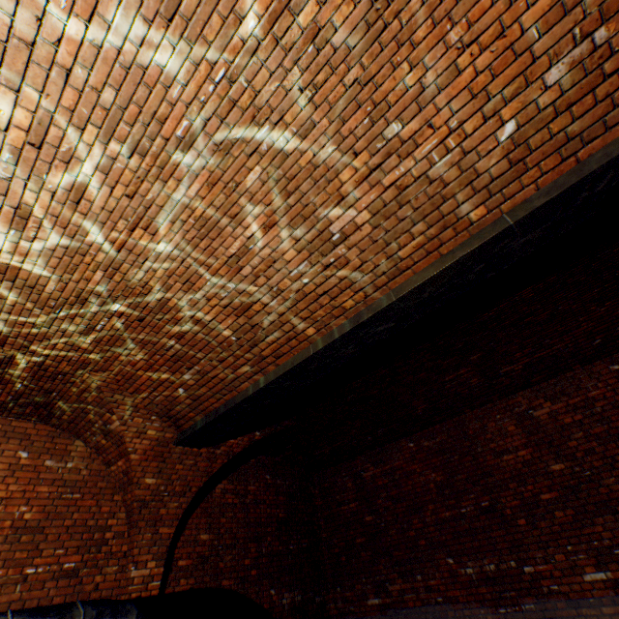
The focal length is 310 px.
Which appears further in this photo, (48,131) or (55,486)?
(55,486)

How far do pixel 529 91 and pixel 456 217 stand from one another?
3.25 feet

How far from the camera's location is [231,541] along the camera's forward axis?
6.46 m

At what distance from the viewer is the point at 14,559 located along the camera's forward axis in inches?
169

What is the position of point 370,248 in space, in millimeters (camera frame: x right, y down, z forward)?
(618, -618, 3115)

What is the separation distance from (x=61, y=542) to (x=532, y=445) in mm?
8165

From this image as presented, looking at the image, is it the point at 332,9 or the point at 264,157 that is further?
the point at 264,157

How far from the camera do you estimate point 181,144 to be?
2.36 m

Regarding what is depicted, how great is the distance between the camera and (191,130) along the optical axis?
2297mm

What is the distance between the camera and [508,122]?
7.84 feet

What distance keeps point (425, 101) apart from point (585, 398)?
6214mm

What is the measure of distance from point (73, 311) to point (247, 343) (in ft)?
6.50

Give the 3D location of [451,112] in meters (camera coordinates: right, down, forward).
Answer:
(1.08, -1.50, 2.35)

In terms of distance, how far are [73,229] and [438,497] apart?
7.85m

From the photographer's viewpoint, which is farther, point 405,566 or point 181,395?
point 405,566

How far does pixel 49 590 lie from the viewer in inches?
172

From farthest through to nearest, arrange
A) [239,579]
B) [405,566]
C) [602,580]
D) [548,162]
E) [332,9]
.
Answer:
[405,566], [239,579], [602,580], [548,162], [332,9]

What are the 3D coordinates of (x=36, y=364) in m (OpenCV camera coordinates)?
(-3.62, 0.72, 4.11)

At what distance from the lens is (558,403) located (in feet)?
19.3

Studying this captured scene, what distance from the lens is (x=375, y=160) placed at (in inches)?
101

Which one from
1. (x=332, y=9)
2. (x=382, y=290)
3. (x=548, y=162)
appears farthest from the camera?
(x=382, y=290)

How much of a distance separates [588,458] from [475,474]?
192 cm

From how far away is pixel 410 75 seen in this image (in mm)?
2195
